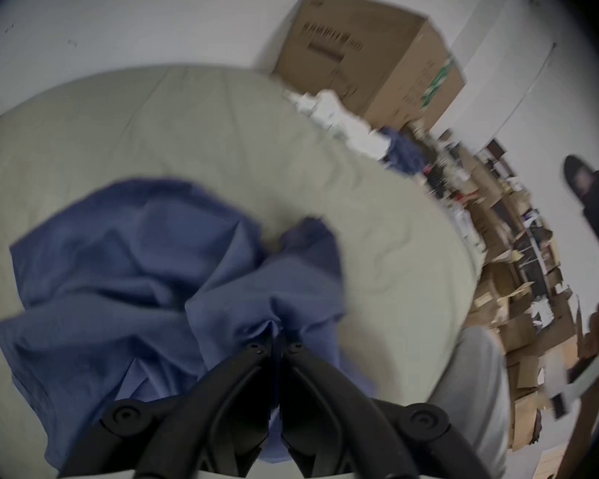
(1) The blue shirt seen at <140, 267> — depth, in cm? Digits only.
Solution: 15.0
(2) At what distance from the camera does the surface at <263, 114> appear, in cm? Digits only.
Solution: 44.4
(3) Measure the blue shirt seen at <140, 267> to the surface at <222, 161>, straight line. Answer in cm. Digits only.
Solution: 20.4
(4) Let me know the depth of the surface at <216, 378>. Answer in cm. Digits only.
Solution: 6.2
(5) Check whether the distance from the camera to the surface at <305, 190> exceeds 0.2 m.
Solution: yes
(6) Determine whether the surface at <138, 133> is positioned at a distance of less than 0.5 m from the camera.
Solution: yes
